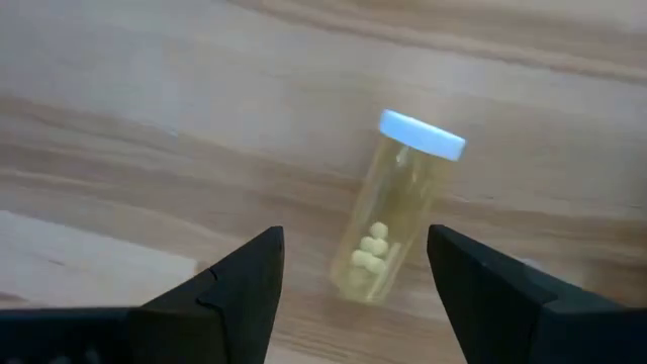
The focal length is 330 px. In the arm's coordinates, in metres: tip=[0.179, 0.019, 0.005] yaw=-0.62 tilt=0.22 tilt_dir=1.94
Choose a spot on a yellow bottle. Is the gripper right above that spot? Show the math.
Yellow bottle: pixel (396, 209)
Spot straight below the gripper: (365, 219)
Offset right in the picture ≈ 0.012 m
Offset up in the picture ≈ 0.005 m
Picture right, in the arm's axes = (cos(yaw), sin(yaw)) = (cos(-0.62), sin(-0.62)) = (0.814, -0.581)
Picture up, in the arm's axes = (-sin(yaw), cos(yaw)) = (0.581, 0.814)
Move = offset right · picture right + offset up · picture up = 0.012 · (0.814, -0.581) + 0.005 · (0.581, 0.814) = (0.013, -0.003) m
Target = tip + move = (0.179, 0.019) + (0.013, -0.003) = (0.192, 0.016) m
Length of the move = √(0.013² + (-0.003)²) = 0.013 m
Lined up (within 0.02 m)? 0.013 < 0.02, so yes
